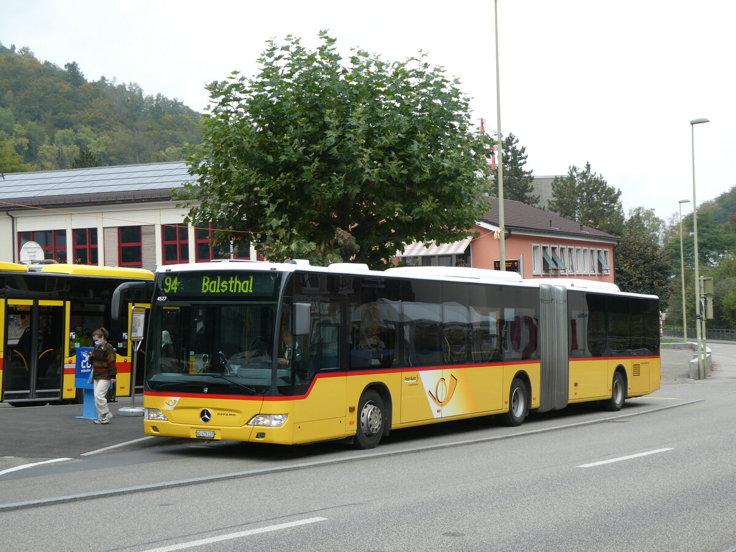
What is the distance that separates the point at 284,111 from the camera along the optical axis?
20641 mm

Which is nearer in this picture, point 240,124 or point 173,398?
point 173,398

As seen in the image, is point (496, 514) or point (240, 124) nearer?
point (496, 514)

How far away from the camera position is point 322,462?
1278cm

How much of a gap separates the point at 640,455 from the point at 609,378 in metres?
9.64

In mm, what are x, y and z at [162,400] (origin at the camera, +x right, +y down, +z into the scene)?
(-2978, 1812, 13430)

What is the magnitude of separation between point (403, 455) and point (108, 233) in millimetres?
34908

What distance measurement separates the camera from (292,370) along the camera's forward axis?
12.9 meters

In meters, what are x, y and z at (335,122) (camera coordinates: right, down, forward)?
(-0.71, -3.30, 19.89)

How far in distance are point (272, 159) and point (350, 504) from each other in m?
12.4

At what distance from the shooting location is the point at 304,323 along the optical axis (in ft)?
42.2

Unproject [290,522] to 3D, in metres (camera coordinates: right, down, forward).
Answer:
(-0.69, 2.20, 8.23)

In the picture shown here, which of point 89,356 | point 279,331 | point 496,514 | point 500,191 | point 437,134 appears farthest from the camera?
point 500,191

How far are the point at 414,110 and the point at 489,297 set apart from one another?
18.1 ft

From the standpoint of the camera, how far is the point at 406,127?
20688mm

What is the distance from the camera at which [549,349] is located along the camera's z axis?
2034 cm

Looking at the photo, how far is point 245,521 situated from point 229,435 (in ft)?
15.3

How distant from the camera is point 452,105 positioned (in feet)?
70.1

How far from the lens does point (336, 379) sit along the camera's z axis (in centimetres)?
1371

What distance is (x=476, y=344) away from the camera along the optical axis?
17562 millimetres

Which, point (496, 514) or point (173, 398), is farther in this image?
point (173, 398)

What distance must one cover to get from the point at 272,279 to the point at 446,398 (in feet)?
16.1

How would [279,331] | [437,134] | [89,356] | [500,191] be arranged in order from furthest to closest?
[500,191] → [437,134] → [89,356] → [279,331]
